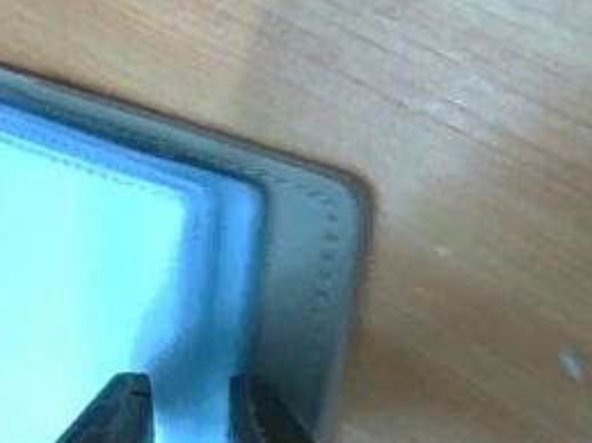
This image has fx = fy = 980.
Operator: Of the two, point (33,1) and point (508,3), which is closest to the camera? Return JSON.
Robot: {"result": "point (508,3)"}
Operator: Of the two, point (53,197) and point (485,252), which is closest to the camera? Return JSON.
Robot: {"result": "point (485,252)"}
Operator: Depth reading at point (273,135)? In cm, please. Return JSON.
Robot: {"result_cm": 13.6}
